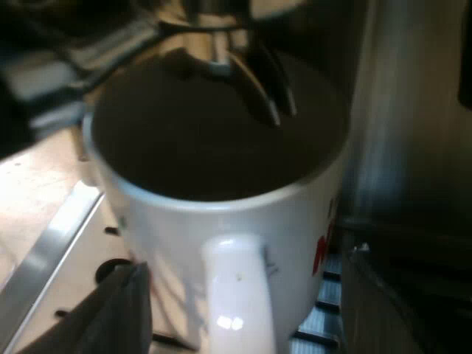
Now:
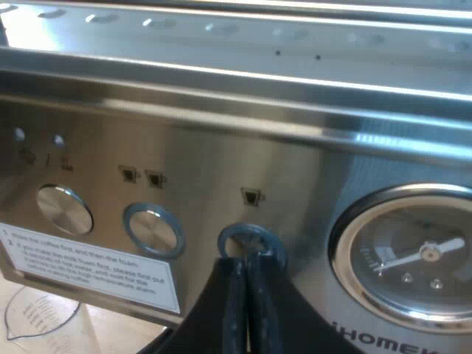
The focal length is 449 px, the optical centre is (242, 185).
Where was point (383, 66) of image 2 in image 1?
out of view
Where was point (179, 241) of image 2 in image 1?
out of view
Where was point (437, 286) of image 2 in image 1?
out of view
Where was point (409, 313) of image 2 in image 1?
out of view
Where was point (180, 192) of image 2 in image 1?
out of view
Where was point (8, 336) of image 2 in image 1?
out of view
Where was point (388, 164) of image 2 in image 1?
out of view
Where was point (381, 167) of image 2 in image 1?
out of view
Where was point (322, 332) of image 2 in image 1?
on the gripper
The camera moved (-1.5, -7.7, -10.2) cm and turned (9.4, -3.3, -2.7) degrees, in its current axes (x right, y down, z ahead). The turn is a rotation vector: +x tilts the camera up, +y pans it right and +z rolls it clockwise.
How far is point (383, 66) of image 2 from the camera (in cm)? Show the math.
Same point in image 1: out of view, so can't triangulate
Depth by eye ≈ 9.3 cm
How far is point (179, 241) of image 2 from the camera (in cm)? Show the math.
Same point in image 1: out of view, so can't triangulate
Depth by eye ≈ 13.0 cm
